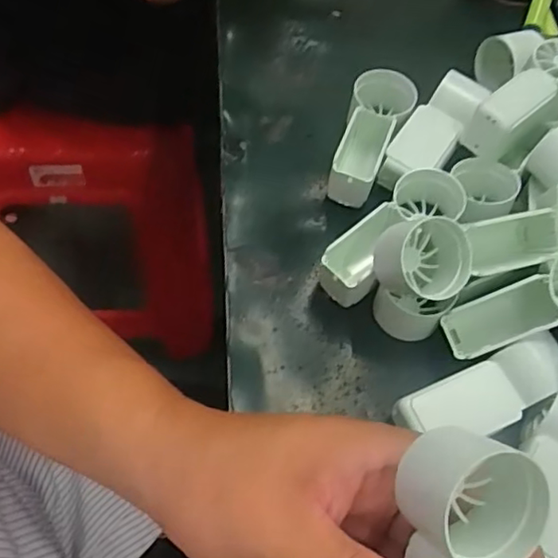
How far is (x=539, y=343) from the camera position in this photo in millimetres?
309

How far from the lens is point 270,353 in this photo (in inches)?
13.18

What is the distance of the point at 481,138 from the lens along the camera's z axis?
0.372 metres

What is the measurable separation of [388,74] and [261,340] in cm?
19.6

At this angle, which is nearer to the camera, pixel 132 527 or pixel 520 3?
pixel 132 527

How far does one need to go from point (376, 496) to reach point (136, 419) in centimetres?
9.7

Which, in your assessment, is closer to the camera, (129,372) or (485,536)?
(485,536)

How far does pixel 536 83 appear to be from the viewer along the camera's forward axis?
14.85 inches

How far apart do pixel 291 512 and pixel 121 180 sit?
0.618m

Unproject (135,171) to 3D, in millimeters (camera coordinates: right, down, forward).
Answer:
(-173, -129, 751)

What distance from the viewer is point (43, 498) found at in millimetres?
394

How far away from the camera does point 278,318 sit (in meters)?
0.342

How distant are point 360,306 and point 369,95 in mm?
148

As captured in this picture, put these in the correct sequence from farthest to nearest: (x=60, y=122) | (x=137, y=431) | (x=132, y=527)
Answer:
(x=60, y=122)
(x=132, y=527)
(x=137, y=431)

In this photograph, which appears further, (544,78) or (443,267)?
(544,78)

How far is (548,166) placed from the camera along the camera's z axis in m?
0.365

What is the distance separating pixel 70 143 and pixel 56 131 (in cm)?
2.0

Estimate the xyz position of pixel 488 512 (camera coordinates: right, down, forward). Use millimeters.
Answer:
(74, 82, 214)

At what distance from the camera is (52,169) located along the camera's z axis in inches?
28.86

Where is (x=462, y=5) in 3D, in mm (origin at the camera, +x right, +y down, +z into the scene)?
(146, -218, 505)

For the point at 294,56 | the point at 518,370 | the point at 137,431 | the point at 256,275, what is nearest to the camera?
the point at 137,431

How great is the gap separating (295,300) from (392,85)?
0.163m

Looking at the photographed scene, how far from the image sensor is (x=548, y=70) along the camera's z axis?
0.387 m
